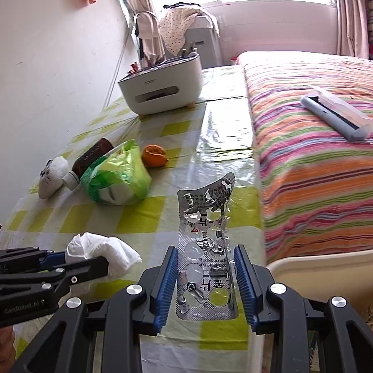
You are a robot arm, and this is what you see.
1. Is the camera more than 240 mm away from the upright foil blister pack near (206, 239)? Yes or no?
no
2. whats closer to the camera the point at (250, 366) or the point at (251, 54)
the point at (250, 366)
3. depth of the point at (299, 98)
367 mm
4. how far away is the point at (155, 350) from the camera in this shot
122 mm
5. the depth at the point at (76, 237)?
169 mm
